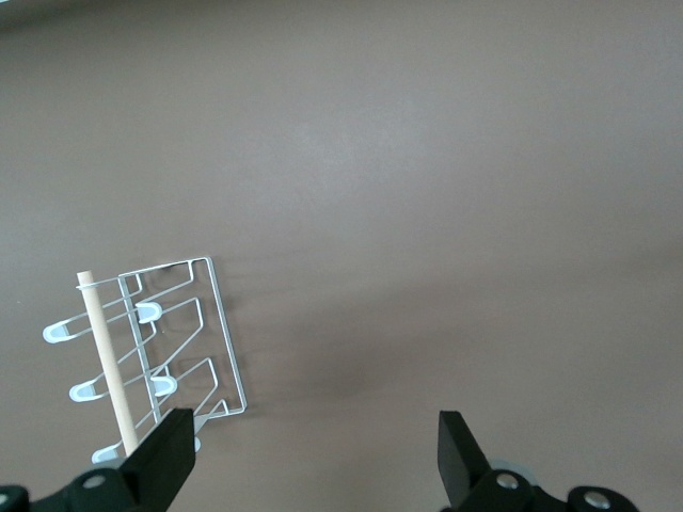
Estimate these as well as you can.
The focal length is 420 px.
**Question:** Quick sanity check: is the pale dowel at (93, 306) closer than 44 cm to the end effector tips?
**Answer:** Yep.

